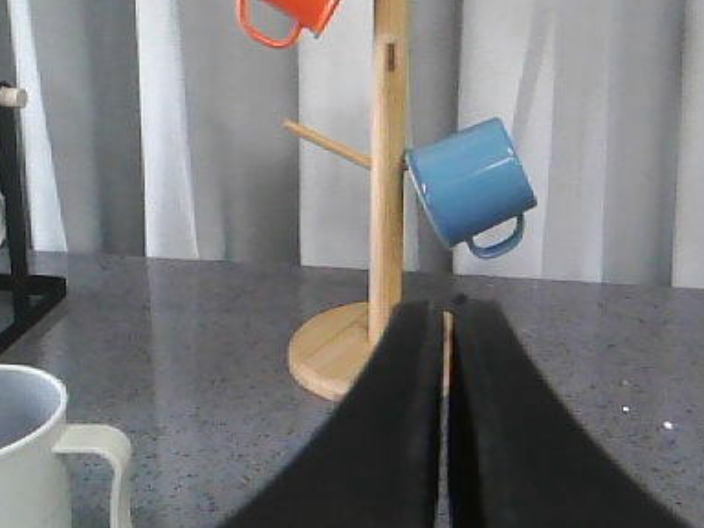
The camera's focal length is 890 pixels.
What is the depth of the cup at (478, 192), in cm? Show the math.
Actual size: about 6.7 cm
Edges: (428, 212), (525, 175)
Apparent size = sqrt((525 - 428)^2 + (212 - 175)^2) = 104 px
Depth = focal length * actual size / apparent size = 890 * 6.7 / 104 = 57.3 cm
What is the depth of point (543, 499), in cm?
7.0
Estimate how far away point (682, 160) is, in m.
0.723
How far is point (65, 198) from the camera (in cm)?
78.5
